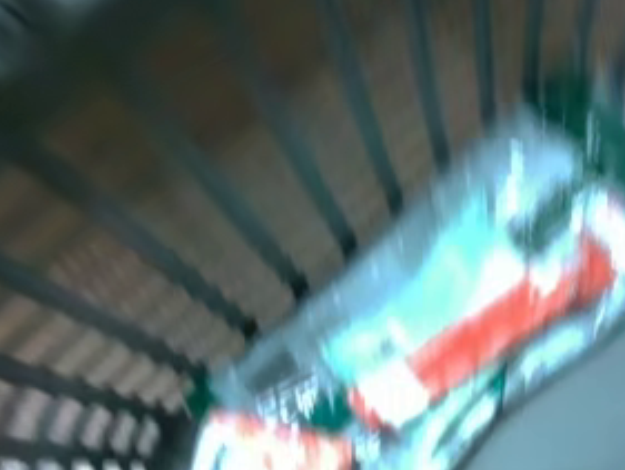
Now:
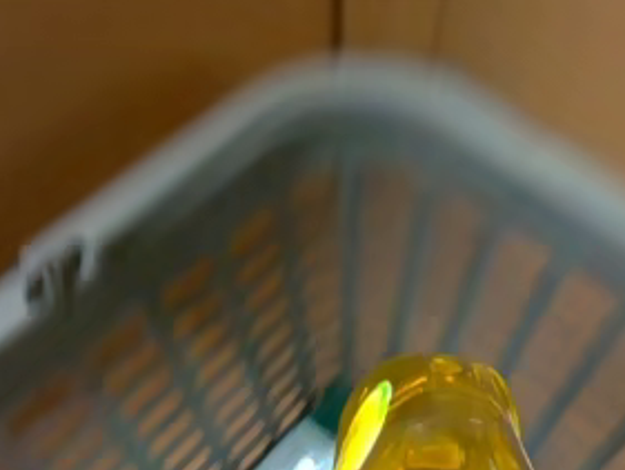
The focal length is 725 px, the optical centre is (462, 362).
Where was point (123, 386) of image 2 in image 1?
out of view
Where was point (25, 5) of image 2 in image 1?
out of view
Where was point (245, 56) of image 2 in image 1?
out of view
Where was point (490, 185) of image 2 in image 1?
out of view
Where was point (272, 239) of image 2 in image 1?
out of view
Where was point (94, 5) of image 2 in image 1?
out of view
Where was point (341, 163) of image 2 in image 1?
out of view
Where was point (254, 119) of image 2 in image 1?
out of view
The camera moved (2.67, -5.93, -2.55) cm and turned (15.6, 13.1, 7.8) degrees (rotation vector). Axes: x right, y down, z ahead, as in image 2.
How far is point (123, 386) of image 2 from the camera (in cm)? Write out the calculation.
Match in image 1: out of view, so can't triangulate
Depth ≈ 29.4 cm
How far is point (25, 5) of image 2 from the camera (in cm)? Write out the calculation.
Match in image 1: out of view, so can't triangulate
Depth ≈ 29.4 cm
